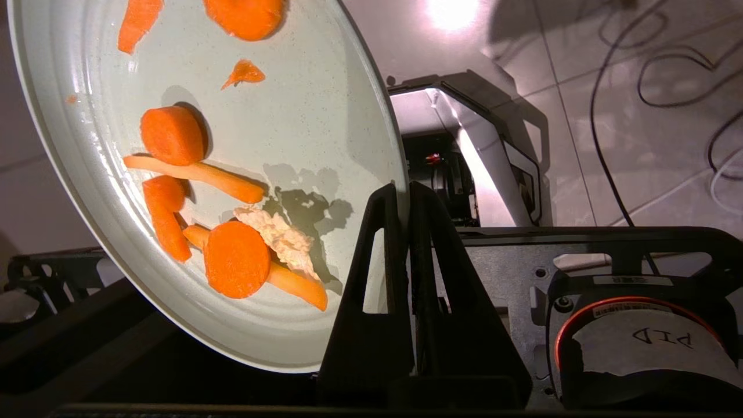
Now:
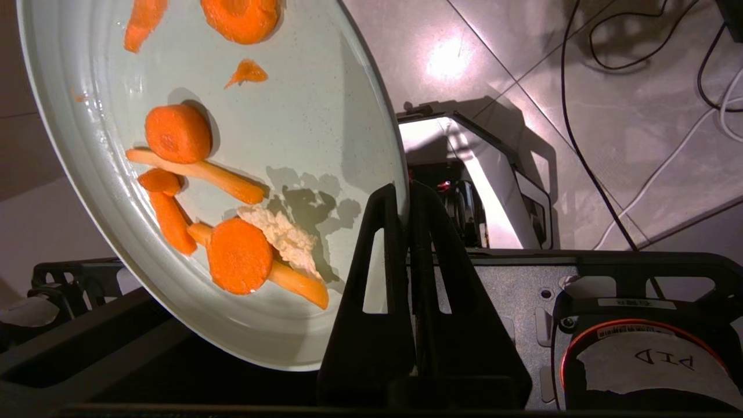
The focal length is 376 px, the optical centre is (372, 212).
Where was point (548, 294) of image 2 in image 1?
[542, 272]
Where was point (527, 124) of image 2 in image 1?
[519, 92]
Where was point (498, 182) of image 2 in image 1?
[487, 153]
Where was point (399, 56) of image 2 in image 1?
[385, 21]
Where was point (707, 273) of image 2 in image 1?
[704, 248]
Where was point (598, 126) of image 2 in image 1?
[591, 93]
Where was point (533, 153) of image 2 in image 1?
[525, 121]
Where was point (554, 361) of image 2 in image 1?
[548, 340]
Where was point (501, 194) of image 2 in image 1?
[489, 165]
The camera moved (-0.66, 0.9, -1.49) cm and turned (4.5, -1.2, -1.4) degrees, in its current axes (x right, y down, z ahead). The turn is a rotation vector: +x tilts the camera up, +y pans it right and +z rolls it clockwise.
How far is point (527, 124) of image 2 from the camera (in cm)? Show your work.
Match in image 1: (519, 92)
Lens distortion: small
Without the rotation = (519, 92) rotated by (-4.5, 1.2, 1.4) degrees = (527, 127)
Disparity in y = 127 - 124 = 3 px, too small to triangulate
Depth by eye ≈ 93.0 cm
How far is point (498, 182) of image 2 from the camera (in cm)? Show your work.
Match in image 1: (487, 153)
Lens distortion: small
Without the rotation = (487, 153) rotated by (-4.5, 1.2, 1.4) degrees = (496, 186)
Disparity in y = 186 - 182 = 4 px, too small to triangulate
Depth by eye ≈ 78.5 cm
